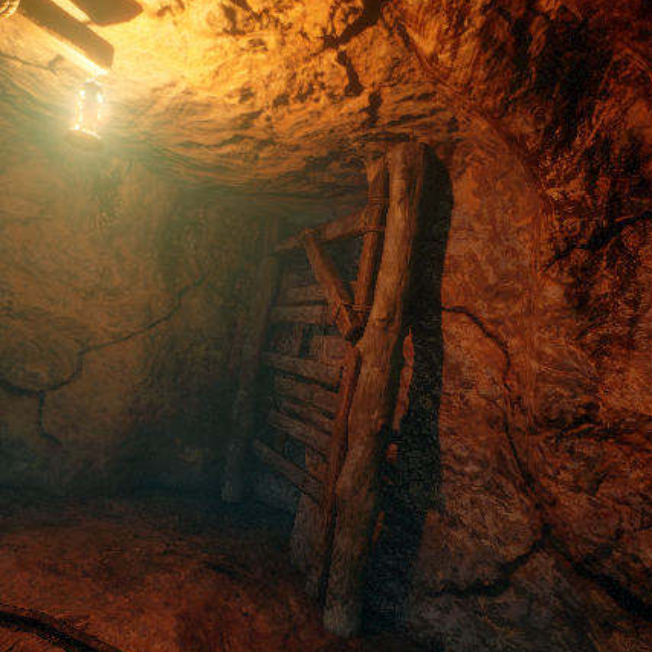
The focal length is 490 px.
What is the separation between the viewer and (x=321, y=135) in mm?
4605

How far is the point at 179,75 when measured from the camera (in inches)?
145

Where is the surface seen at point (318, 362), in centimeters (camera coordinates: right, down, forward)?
(-13, 46, 603)

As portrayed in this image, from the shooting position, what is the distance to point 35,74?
3906mm

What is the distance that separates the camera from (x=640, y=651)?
10.6 ft

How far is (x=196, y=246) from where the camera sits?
296 inches

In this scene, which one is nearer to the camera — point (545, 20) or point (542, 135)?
point (545, 20)

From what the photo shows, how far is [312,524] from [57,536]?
275cm

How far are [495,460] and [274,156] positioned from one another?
12.3 feet

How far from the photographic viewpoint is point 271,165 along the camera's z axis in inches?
219

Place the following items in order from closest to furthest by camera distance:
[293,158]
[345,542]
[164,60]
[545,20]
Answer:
1. [545,20]
2. [164,60]
3. [345,542]
4. [293,158]

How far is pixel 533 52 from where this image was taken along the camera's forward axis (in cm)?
300

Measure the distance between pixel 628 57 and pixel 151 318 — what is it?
6013 millimetres

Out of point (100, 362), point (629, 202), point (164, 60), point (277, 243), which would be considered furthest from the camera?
point (277, 243)

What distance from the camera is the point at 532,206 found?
3.95m

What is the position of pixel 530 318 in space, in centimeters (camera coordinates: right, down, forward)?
(150, -5, 388)

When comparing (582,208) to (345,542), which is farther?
(345,542)

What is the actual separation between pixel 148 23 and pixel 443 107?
7.46ft

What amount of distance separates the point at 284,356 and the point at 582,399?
4166mm

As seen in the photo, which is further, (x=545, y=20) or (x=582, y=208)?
(x=582, y=208)

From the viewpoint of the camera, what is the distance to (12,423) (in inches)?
248

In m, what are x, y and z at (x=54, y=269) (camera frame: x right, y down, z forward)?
(-3.74, -0.77, 6.31)

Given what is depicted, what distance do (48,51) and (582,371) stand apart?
4554mm
